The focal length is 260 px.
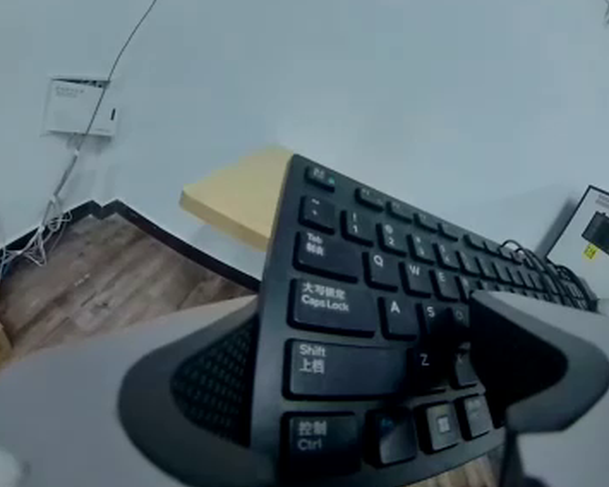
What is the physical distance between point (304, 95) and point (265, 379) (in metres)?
0.97

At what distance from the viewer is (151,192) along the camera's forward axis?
3.840ft

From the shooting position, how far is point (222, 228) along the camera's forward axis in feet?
1.64

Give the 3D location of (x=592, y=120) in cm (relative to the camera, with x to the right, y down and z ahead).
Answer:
(136.3, -49.9, 65.0)

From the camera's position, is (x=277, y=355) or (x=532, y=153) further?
(x=532, y=153)

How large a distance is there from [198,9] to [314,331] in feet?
3.95

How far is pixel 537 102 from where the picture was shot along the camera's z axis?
0.69 metres

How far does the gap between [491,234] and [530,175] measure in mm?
336

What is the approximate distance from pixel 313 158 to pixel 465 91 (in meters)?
0.67

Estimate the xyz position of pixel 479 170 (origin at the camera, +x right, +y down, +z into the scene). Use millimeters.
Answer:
(723, -276, 884)

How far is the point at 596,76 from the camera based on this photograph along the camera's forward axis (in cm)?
54.0

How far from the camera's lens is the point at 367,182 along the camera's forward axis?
0.99 meters

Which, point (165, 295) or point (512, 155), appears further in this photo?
point (165, 295)

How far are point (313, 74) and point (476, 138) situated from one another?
709mm

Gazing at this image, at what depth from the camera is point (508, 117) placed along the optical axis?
0.75 meters

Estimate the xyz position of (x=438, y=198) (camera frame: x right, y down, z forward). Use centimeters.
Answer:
(55.1, -17.1, 97.1)

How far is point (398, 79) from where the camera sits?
0.78 metres

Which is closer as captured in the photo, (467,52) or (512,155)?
(467,52)

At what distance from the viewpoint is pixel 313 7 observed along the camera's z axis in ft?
2.29

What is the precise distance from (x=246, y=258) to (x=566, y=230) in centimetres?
150.1

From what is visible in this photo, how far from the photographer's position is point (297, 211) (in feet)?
0.39
